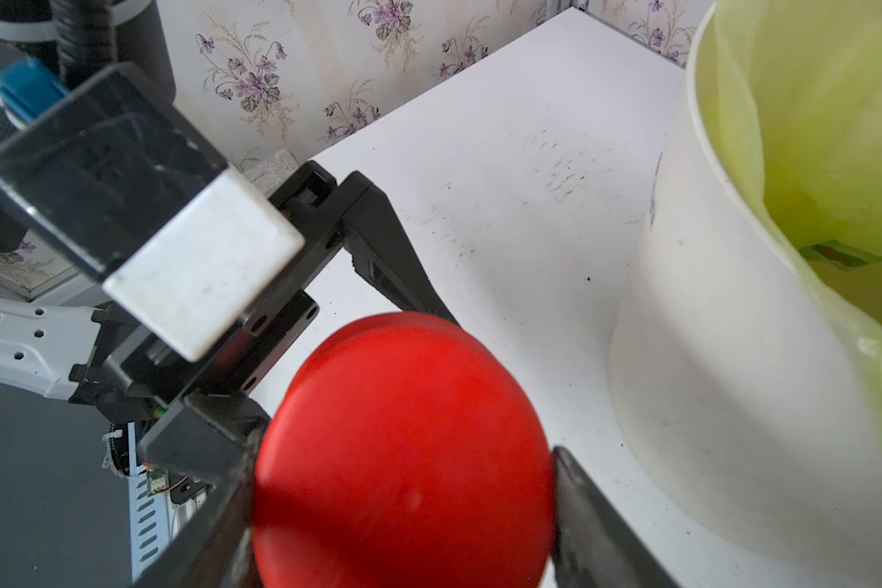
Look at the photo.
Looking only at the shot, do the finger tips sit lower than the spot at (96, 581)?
no
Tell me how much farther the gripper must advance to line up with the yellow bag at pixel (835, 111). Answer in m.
0.184 m
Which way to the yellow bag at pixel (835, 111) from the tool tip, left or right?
right
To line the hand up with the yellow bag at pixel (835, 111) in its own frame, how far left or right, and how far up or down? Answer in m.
right 0.253 m / up 0.048 m
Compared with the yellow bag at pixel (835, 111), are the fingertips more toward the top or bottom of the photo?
bottom
